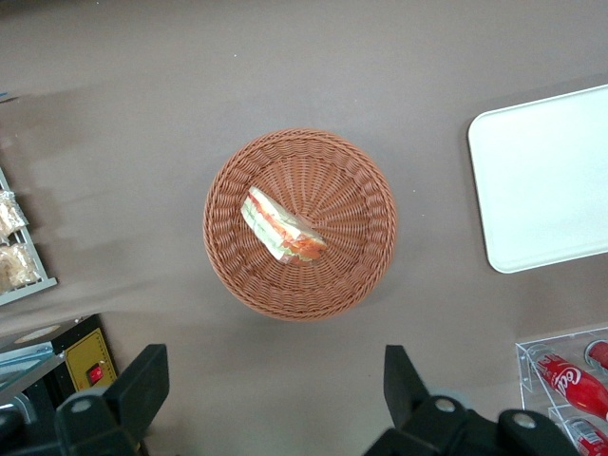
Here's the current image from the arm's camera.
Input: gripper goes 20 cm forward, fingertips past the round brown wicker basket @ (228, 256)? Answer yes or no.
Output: no
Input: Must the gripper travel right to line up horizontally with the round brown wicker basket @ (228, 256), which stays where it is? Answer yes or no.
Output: no
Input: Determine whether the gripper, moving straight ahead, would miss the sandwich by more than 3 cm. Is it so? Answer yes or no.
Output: no
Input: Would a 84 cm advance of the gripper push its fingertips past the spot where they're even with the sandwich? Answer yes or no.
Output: yes
